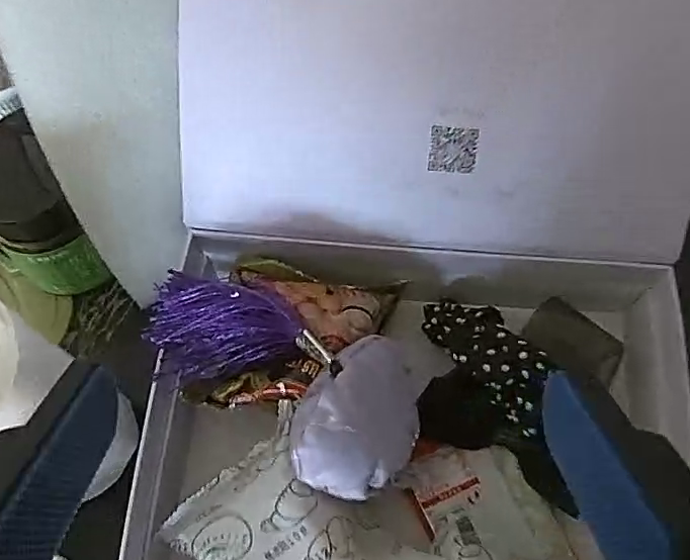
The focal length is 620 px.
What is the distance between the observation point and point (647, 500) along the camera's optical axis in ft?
0.242

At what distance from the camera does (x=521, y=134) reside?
9.72 inches

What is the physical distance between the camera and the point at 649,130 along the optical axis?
246 mm

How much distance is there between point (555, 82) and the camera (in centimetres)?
23.4

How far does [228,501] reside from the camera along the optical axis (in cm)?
24.5

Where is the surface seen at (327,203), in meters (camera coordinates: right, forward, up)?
(-0.007, 0.260, 0.032)

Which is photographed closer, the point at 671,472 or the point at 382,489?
the point at 671,472

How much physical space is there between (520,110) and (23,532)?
0.749ft

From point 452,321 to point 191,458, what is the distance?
5.39 inches

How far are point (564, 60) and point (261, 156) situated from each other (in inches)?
5.06

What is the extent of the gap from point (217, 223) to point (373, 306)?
0.262 ft

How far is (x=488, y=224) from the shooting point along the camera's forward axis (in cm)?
27.2

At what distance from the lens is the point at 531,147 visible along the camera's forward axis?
0.251m

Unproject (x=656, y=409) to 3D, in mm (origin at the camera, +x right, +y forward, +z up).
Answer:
(150, 272, -67)

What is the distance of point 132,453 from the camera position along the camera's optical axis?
0.268 m

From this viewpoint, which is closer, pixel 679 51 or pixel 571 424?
pixel 571 424

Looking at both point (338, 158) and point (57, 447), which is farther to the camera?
point (338, 158)

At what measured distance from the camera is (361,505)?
0.253 metres

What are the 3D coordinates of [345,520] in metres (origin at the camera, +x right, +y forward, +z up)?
(0.000, 0.244, -0.099)

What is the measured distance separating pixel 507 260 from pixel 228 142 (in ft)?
0.448

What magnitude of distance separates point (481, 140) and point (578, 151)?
0.149ft
